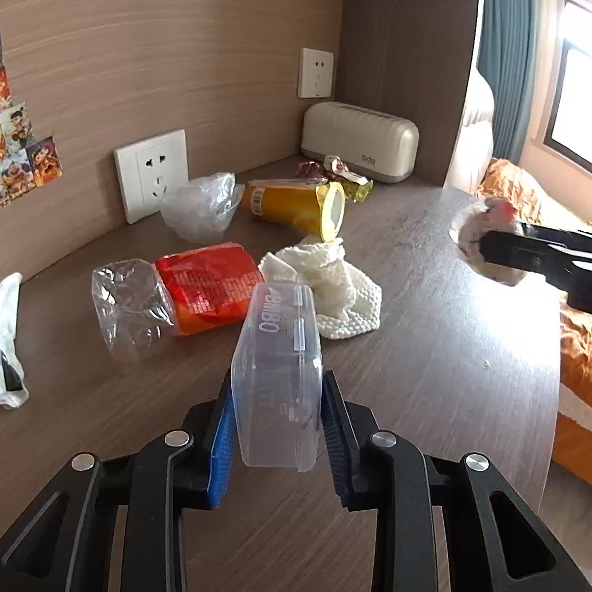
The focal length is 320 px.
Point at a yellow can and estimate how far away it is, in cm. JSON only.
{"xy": [311, 207], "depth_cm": 25.4}
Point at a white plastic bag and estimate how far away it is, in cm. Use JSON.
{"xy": [197, 209], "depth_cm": 25.5}
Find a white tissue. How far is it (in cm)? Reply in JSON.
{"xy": [348, 299], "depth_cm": 20.1}
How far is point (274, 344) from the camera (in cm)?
10.5
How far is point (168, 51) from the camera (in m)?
0.224
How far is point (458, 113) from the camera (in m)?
0.351
